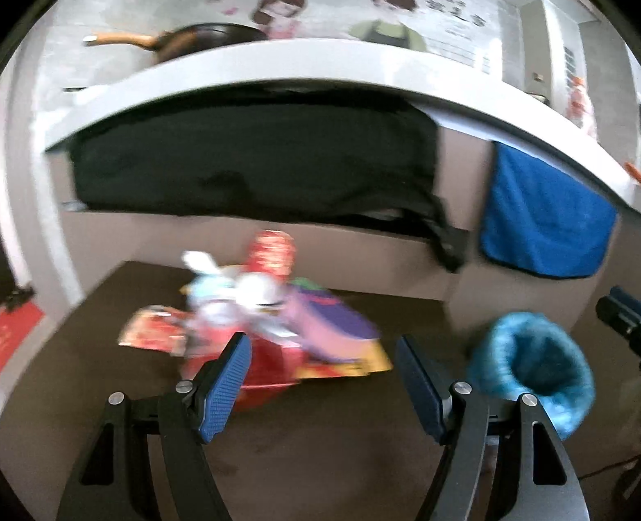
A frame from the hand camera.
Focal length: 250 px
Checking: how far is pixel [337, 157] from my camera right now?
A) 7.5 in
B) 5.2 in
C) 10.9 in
C) 10.9 in
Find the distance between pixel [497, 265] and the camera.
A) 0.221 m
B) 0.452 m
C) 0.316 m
C) 0.316 m
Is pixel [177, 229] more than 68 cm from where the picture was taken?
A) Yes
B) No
B) No
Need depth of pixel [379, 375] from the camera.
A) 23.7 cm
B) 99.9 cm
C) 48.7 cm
A) 23.7 cm
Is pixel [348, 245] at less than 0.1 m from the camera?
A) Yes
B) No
B) No
